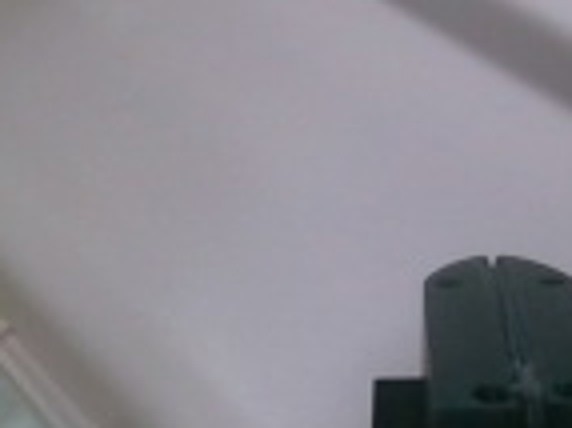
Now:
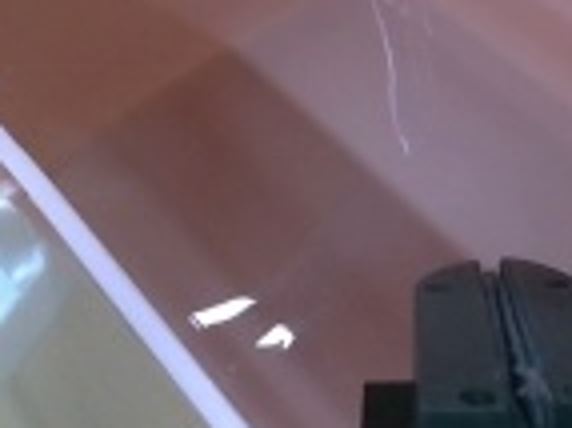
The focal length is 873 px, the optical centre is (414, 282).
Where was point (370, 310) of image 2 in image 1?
out of view
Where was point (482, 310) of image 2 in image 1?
on the gripper
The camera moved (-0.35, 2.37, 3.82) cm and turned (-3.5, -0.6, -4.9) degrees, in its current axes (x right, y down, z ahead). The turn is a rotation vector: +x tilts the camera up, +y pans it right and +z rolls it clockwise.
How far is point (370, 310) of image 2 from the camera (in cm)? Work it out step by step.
Same point in image 1: out of view, so can't triangulate
Depth ~ 23.6 cm
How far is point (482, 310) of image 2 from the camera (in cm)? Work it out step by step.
Same point in image 1: it moves with the camera, so can't triangulate
Depth ~ 9.8 cm
